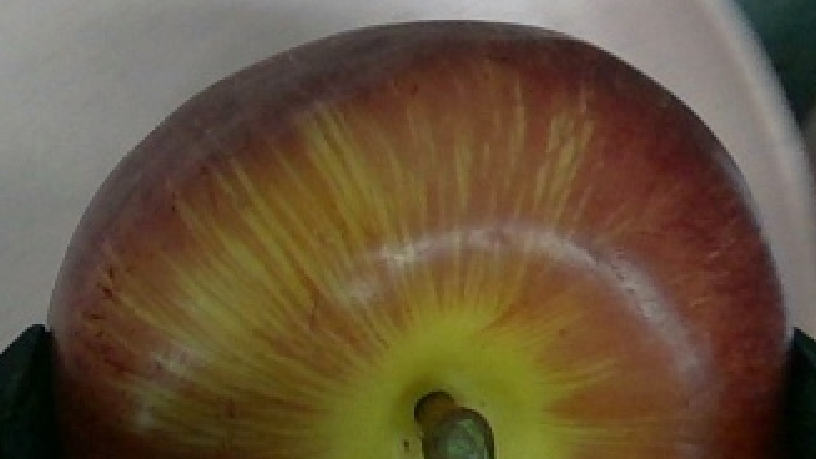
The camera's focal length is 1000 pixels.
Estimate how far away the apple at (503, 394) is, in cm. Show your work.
Real size ≈ 6.6 cm
Edge pixels: (56, 394), (782, 394)
Size in the image = 782 − 56 = 726 px
Depth = focal length × real size ÷ size in the image = 1000 × 6.6 ÷ 726 = 9.1 cm
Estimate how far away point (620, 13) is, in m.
0.18
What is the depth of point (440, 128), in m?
0.09
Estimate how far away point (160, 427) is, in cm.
8.5
